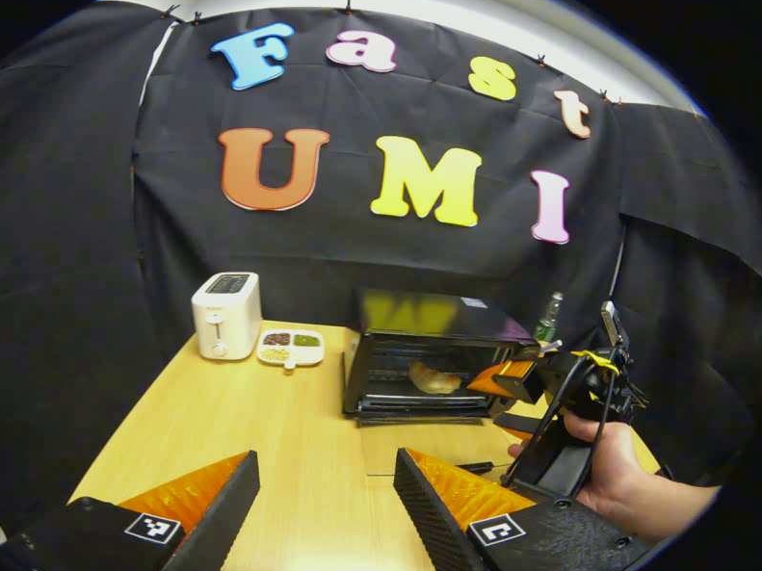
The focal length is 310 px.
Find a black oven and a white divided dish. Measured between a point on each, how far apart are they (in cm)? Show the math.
Black oven: pixel (450, 335), depth ≈ 43.9 cm
White divided dish: pixel (279, 350), depth ≈ 66.1 cm
Difference in the image plane ≈ 29.7 cm
Depth difference = 66.1 - 43.9 = 22.2 cm
Straight-line distance = √(difference in the image plane² + depth difference²) = √(29.7² + 22.2²) = 37.1 cm
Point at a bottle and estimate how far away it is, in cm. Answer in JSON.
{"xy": [544, 332], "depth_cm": 69.2}
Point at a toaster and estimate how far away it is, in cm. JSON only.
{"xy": [223, 298], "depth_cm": 56.3}
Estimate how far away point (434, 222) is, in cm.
80.8
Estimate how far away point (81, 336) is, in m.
0.578
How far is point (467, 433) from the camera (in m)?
0.471
